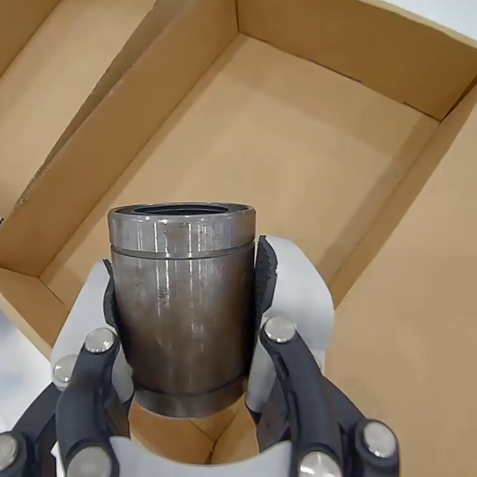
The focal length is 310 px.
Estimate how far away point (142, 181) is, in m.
0.274
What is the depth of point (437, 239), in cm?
15.9
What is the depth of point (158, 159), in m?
0.276
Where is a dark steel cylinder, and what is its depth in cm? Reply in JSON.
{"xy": [182, 309], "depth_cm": 9.4}
